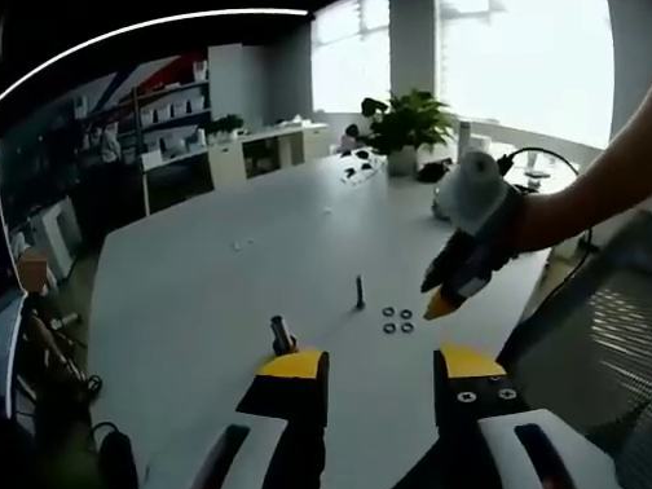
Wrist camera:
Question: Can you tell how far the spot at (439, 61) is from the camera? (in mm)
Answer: 2093 mm.

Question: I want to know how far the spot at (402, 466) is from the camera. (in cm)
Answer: 20.3 cm.

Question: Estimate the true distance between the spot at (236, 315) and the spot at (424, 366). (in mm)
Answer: 309 mm.

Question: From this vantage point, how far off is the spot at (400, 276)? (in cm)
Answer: 48.2 cm.

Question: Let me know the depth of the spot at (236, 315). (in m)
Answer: 0.442 m.

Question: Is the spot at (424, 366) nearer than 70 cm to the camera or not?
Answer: Yes.

